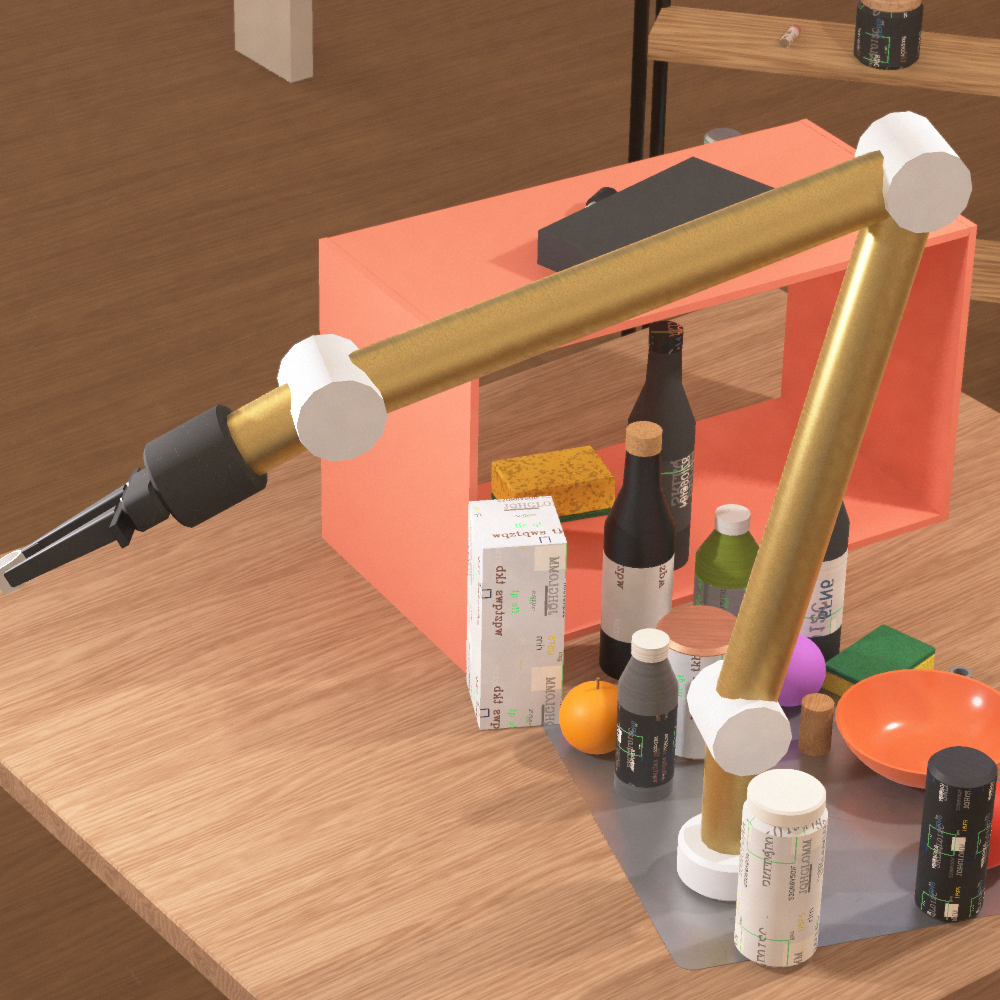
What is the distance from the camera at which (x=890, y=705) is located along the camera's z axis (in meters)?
2.86

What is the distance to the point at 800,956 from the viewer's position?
2583 mm

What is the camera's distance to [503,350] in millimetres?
2346

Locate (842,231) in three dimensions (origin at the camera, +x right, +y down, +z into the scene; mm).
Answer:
(239, -187, 2389)

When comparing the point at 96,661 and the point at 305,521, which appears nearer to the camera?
the point at 96,661

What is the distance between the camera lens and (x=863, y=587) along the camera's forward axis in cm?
306.0

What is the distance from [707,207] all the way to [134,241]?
2434 mm

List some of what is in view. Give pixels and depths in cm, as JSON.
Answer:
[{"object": "jar", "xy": [781, 868], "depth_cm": 253.5}, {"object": "bowl", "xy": [917, 720], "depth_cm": 286.3}]

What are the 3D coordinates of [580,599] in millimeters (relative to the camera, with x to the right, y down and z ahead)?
(71, 88, 3019)

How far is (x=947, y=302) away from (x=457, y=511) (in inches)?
20.24

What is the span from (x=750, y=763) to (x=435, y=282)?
1.787ft

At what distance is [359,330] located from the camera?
9.641 ft

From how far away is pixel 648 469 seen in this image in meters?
2.83

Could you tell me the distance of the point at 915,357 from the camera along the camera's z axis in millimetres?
3128

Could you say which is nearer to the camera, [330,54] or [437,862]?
[437,862]

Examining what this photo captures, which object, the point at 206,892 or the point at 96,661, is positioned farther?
the point at 96,661

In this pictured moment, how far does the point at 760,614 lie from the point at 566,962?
11.98 inches

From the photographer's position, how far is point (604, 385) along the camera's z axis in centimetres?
337.3
